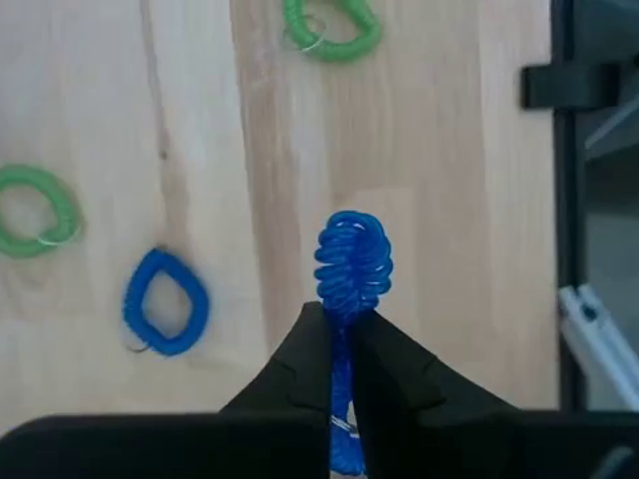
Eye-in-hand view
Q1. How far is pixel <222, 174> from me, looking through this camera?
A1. The range from the camera to pixel <222, 174> is 24.1 cm.

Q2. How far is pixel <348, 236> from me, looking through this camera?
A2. The range from the camera to pixel <348, 236> is 10.3 cm.

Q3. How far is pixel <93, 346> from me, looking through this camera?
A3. The range from the camera to pixel <93, 346> is 24.0 cm.

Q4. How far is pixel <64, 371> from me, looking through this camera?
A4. The range from the camera to pixel <64, 371> is 23.9 cm.

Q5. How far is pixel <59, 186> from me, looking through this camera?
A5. The range from the camera to pixel <59, 186> is 22.5 cm.

